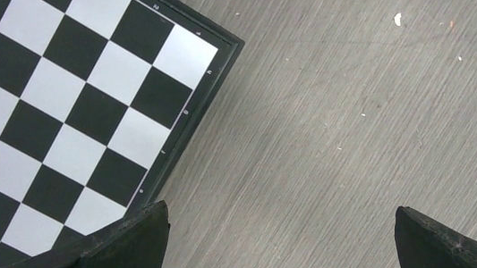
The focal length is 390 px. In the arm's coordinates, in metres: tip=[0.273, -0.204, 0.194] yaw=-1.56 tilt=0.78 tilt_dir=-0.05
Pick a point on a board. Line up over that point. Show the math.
Board: pixel (70, 65)
Spot straight below the gripper: (270, 166)
Gap right in the image ~ -0.148 m
Gap up in the image ~ 0.078 m
Image right, in the arm's axes = (cos(yaw), sin(yaw)) = (cos(-1.56), sin(-1.56)) = (0.011, -1.000)
Image up, in the arm's axes = (-sin(yaw), cos(yaw)) = (1.000, 0.011)
Move = gap right * image right + gap up * image up = -0.148 * (0.011, -1.000) + 0.078 * (1.000, 0.011) = (0.076, 0.149) m
Goal = tip + move = (0.273, -0.204) + (0.076, 0.149) = (0.349, -0.055) m
Length of the move = sqrt(0.076**2 + 0.149**2) = 0.167 m
Already lined up (within 0.02 m)? 0.167 >= 0.02, so no
